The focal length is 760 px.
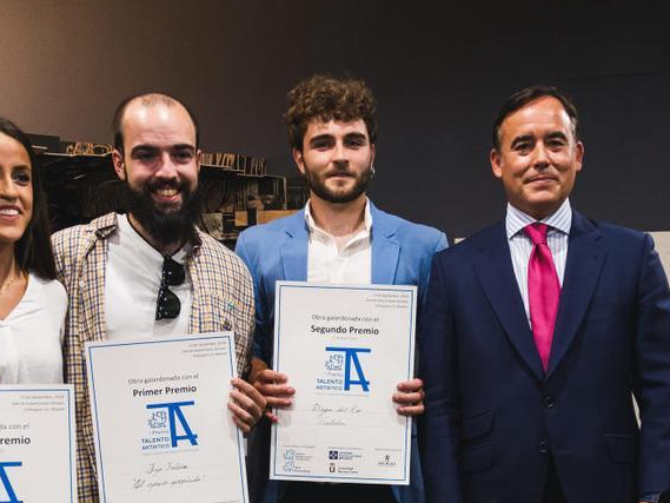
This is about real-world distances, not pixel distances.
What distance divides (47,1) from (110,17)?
374 mm

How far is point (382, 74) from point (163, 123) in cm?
195

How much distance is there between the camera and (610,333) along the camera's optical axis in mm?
2069

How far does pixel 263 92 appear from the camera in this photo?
13.1ft

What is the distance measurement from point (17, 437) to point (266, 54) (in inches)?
105

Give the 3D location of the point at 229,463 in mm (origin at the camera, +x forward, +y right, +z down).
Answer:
(1997, -279, 558)

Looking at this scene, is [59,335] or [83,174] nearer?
[59,335]

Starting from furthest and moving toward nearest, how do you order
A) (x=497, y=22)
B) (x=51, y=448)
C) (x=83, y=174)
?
(x=497, y=22) > (x=83, y=174) > (x=51, y=448)

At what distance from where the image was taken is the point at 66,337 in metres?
2.04

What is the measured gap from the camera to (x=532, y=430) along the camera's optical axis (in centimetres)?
205

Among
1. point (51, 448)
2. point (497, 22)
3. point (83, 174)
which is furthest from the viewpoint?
point (497, 22)

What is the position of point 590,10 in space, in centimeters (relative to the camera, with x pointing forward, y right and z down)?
(379, 125, -118)

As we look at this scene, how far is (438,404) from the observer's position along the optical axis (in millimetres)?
2144

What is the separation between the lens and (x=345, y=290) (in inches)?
84.5

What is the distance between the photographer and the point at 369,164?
2498 millimetres

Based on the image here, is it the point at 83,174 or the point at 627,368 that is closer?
the point at 627,368

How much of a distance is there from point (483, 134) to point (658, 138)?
826 mm

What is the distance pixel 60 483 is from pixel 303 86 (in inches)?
57.6

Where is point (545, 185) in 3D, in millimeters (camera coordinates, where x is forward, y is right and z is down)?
(2148, 583, -183)

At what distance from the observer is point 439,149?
12.7 feet

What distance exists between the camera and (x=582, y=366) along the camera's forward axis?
205 cm

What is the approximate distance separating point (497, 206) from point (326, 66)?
1.12 meters
